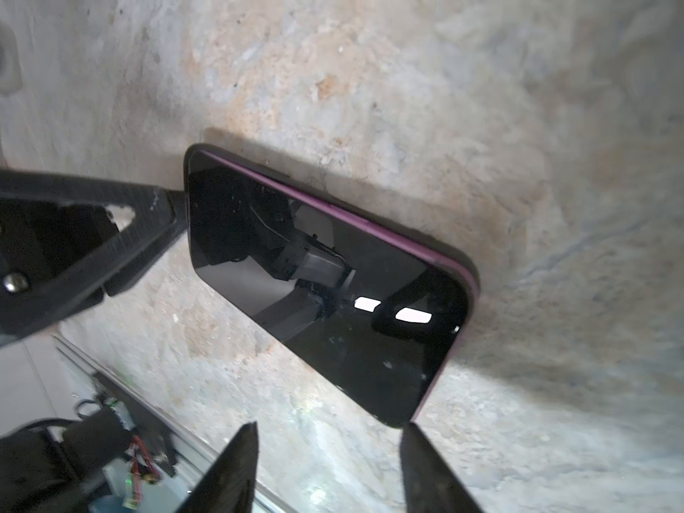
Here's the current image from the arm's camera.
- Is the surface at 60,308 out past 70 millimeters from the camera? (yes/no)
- Yes
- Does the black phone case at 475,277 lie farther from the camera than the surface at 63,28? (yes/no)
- No
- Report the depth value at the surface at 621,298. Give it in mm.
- Somewhere near 84 millimeters.
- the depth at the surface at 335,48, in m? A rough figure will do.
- Somewhere near 0.11 meters.
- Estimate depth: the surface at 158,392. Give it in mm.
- Around 289 millimeters.
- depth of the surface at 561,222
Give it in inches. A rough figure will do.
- I'd say 3 inches.
